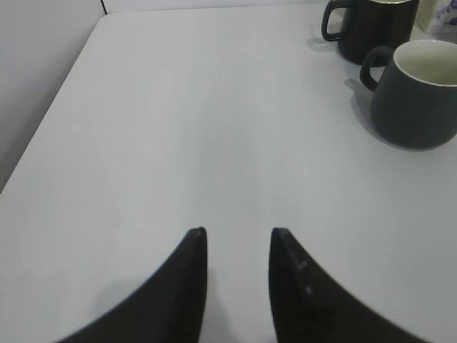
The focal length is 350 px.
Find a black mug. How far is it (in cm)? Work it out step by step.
Position in the image: (415, 98)
Opposite edges: (408, 42), (408, 146)
Span in the image = 146 - 42 = 104 px
Actual span ~ 10.5 cm
Depth = focal length * actual span / span in the image = 350 * 10.5 / 104 = 35.3 cm
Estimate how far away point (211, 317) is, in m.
0.27
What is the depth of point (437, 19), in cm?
49.3
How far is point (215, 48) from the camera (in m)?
0.52
